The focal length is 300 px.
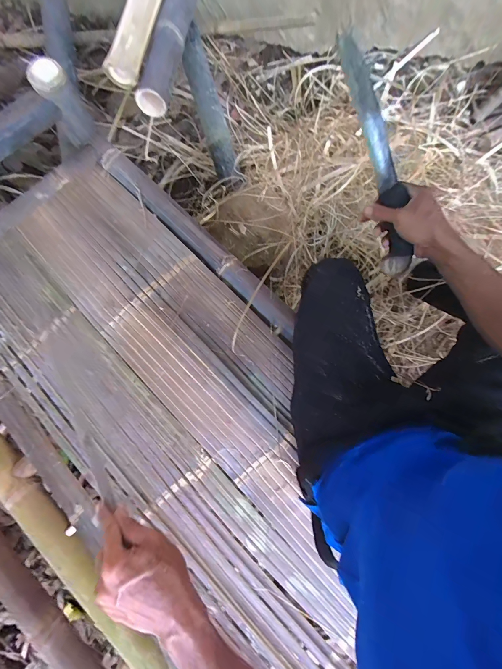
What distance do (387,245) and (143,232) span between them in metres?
0.54

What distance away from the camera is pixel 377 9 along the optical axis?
3.339 feet

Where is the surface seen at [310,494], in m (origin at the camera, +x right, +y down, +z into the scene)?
(0.096, 0.258, 0.473)

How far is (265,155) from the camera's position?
1.05 m

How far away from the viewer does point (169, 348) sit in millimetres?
641

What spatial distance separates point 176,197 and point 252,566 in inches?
43.83

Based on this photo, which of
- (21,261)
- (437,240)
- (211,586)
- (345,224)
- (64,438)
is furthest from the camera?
(345,224)

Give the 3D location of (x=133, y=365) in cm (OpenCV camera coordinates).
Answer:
(-25.2, 6.7, 64.3)

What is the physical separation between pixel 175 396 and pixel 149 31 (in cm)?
96.9

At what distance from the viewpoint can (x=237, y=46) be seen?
1.13 m

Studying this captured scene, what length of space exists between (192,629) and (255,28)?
5.239ft

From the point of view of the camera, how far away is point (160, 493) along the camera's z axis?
0.58m

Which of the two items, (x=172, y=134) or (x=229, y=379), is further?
(x=172, y=134)

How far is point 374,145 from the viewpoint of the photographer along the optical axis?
0.49 metres

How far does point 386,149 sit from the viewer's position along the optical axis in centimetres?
46.5

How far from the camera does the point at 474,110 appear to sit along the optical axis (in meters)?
1.09

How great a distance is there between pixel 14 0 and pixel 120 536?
6.147ft

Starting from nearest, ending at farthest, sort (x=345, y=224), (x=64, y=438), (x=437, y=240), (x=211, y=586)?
(x=437, y=240) → (x=211, y=586) → (x=64, y=438) → (x=345, y=224)

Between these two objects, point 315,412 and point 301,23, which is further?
point 301,23

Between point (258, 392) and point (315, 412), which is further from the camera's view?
point (258, 392)

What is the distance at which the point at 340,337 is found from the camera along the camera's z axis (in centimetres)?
52.4

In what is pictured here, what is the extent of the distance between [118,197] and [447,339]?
41.33 inches

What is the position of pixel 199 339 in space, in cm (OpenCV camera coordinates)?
(-11.1, 1.0, 64.5)
